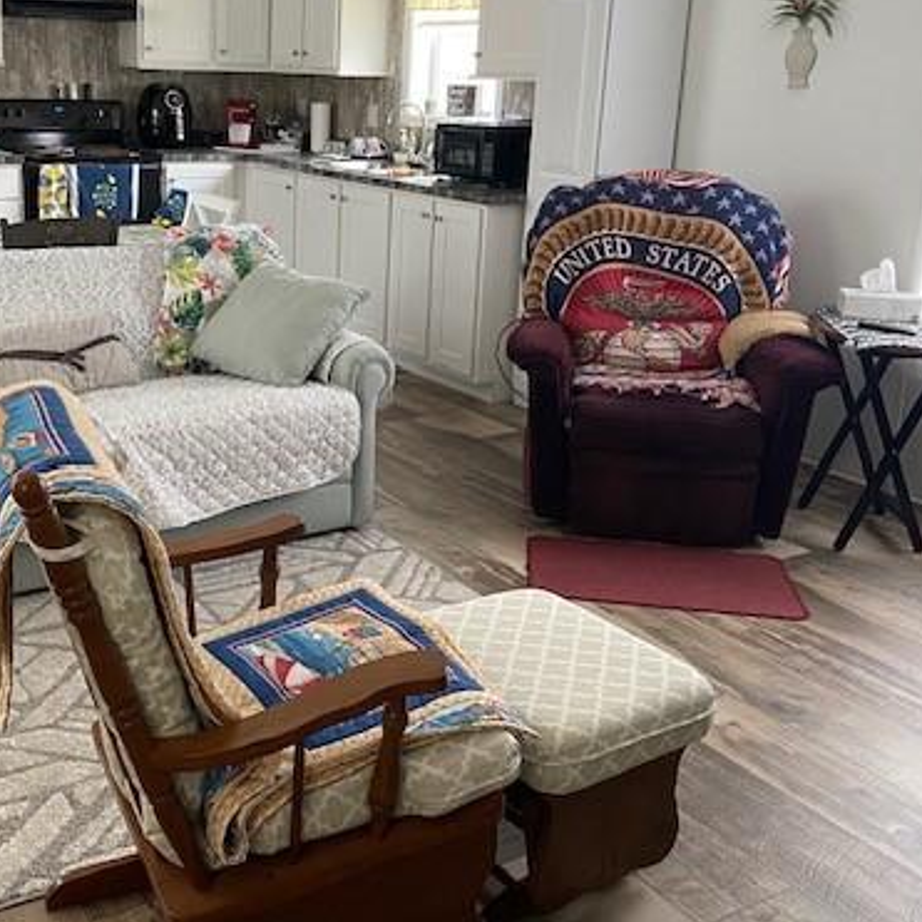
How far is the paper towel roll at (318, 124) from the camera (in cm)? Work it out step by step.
Edges: (321, 101), (319, 153)
True size: about 31.4 cm
Apparent size = sqrt((321 - 319)^2 + (153 - 101)^2) = 52 px
Focal length: about 1210 px
Depth = focal length * true size / apparent size = 1210 * 31.4 / 52 = 730.7 cm
